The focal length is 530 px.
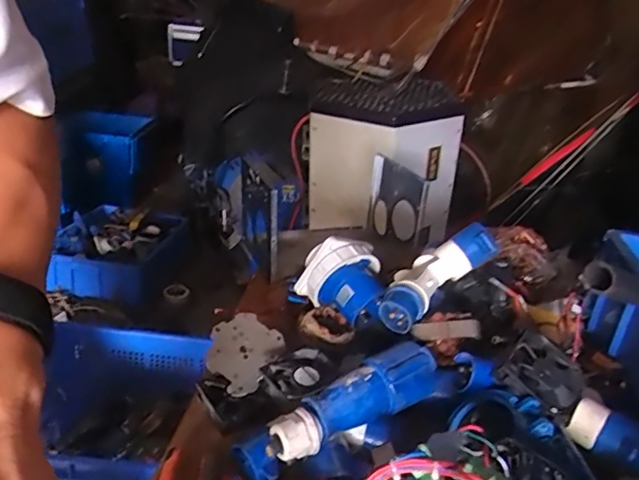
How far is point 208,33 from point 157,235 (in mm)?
921

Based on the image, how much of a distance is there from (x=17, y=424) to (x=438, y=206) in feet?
5.20

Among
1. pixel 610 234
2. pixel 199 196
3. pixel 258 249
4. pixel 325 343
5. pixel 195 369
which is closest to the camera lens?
pixel 325 343

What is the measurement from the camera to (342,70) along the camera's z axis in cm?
181.2

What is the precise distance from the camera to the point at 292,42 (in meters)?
1.96

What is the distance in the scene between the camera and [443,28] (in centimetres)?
149.2

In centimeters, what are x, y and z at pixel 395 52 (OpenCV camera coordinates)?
(23.1, -56.8, 159.4)

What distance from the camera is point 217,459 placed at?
1.817 ft

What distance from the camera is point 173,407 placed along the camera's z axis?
1227mm

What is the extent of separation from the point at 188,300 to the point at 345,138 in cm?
107.1

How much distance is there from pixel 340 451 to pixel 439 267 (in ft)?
0.90

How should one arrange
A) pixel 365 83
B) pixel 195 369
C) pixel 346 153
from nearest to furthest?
pixel 195 369 → pixel 346 153 → pixel 365 83

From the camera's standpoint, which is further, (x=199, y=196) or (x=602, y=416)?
(x=199, y=196)

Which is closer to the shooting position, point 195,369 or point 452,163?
point 195,369

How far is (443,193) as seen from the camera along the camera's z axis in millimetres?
1673

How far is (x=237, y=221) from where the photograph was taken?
218.6cm

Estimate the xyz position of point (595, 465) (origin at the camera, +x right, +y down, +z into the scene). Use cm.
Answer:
(26.2, 21.3, 49.5)

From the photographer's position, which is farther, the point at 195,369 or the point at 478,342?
the point at 195,369

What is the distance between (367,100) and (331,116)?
0.624ft

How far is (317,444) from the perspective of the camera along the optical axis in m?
0.51

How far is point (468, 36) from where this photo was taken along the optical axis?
174.6cm

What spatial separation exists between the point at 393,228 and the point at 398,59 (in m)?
0.71

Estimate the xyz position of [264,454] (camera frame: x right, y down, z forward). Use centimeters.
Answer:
(-5.5, 21.3, 52.1)
